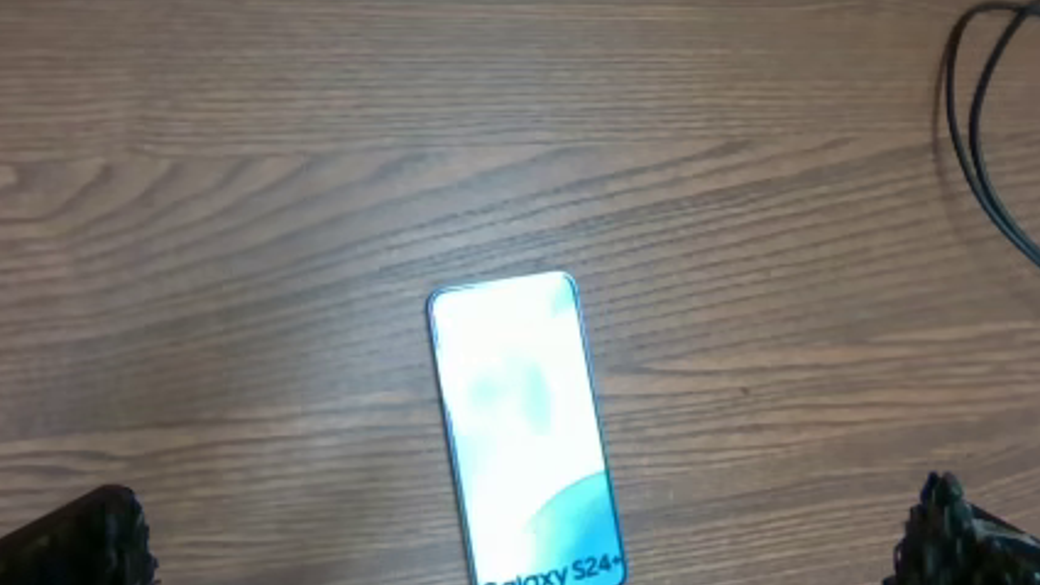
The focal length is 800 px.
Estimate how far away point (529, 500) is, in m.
0.38
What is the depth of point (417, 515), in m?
0.38
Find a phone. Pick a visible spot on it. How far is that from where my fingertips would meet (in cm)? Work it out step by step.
Where the fingertips would meet: pixel (530, 532), depth ≈ 9.5 cm
Phone: pixel (517, 383), depth ≈ 38.9 cm
Ahead = object depth − fingertip depth = 38.9 − 9.5 = 29.4 cm
Right of the fingertips ≈ -0.9 cm
Down from the fingertips ≈ 3.1 cm
Total distance = √(ahead² + right² + down²) = √(29.4² + (-0.9)² + 3.1²) = 29.6 cm
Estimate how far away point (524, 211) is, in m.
0.41
